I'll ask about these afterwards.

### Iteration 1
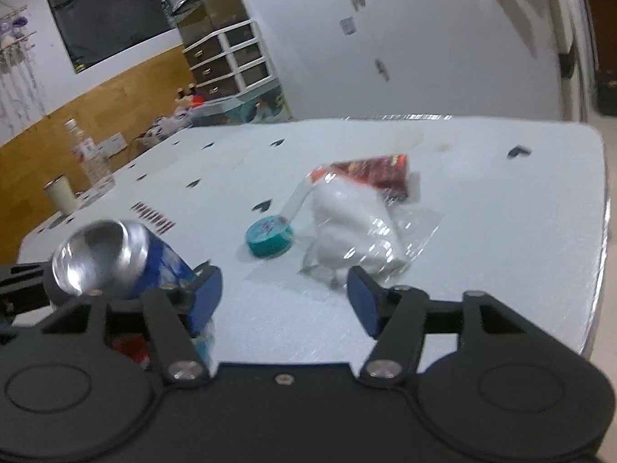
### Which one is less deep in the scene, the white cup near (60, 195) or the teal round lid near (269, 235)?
The teal round lid.


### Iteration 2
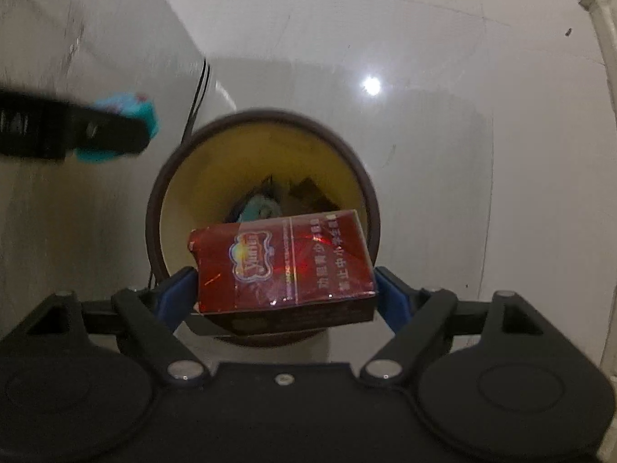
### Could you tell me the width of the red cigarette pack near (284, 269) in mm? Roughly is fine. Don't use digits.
Forty-seven millimetres.

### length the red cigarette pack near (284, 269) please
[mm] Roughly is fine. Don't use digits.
Sixty-nine millimetres.

